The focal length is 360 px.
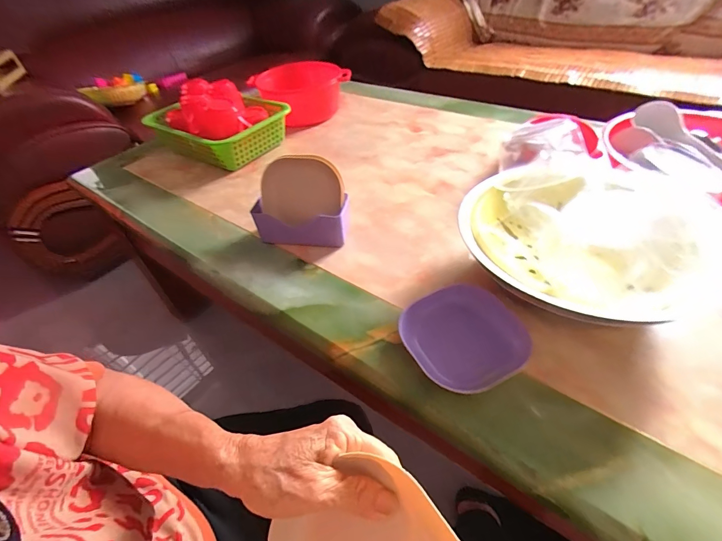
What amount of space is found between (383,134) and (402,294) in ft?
1.632

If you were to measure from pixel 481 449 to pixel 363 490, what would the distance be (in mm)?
174

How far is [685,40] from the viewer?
1252 mm

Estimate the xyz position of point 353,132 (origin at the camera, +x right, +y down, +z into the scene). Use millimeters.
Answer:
(-18, -336, 866)

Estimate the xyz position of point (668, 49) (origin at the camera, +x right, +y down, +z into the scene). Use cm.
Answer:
(111.8, -80.6, 129.3)

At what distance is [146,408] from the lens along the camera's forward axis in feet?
0.938

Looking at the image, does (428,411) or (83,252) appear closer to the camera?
(428,411)

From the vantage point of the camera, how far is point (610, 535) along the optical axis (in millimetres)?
291

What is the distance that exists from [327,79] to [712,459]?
0.941 m

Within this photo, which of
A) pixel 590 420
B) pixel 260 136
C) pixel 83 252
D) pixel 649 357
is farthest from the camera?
pixel 83 252

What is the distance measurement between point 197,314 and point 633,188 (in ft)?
3.549

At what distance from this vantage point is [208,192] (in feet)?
2.419

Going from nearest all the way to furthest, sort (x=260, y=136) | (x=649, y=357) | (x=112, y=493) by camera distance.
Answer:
(x=112, y=493) → (x=649, y=357) → (x=260, y=136)

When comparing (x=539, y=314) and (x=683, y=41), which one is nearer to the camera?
(x=539, y=314)

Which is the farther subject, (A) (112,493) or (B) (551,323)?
(B) (551,323)

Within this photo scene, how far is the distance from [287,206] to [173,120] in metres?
0.426

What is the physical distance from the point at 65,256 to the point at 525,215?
135.5 centimetres

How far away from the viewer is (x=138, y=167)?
83.9 cm

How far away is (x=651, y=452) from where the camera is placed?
1.070 feet

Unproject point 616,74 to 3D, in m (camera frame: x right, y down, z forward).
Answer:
(0.812, -0.624, 1.128)

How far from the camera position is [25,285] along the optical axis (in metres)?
1.419

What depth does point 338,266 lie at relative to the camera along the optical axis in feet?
1.760

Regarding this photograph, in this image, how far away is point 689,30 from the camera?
123.0 cm
